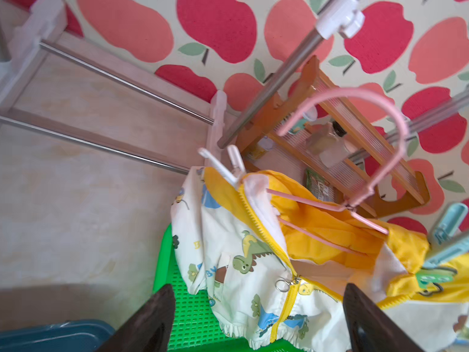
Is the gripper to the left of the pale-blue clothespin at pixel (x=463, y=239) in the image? yes
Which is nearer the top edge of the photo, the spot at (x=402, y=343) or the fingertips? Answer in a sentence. The fingertips are closer to the top edge than the spot at (x=402, y=343).
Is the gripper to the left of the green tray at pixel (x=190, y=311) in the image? no
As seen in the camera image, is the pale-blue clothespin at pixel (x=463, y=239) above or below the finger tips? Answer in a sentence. In the camera image, the pale-blue clothespin at pixel (x=463, y=239) is above the finger tips.
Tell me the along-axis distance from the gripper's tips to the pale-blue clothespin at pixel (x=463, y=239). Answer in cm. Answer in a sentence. The pale-blue clothespin at pixel (x=463, y=239) lies ahead of the gripper tips, along the gripper axis, by 5.1 centimeters.
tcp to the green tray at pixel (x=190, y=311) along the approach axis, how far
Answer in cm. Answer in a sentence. Only counting the approach direction, the green tray at pixel (x=190, y=311) is forward of the fingertip plane by 17.1 centimeters.
